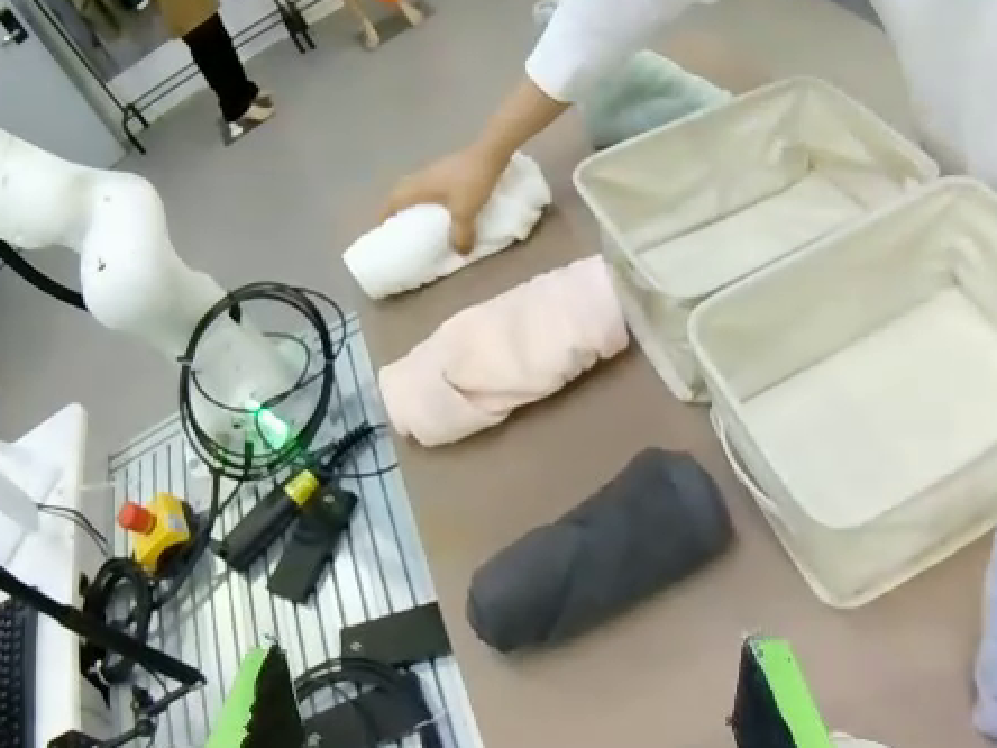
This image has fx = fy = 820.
[request] What width must the gripper clear to close on the pale pink towel at x=501, y=356 (millimeters)? Tell me briefly.
[reply] Best guess: 100 mm.
[request] Where along the depth axis is the pale pink towel at x=501, y=356, counting from the camera (millimeters)? Tell me briefly.
[reply] Around 730 mm.
[request] what depth is the keyboard at x=1, y=692 at
(Unit: millimeters) Answer in a sentence.
[reply] It's roughly 903 mm from the lens.
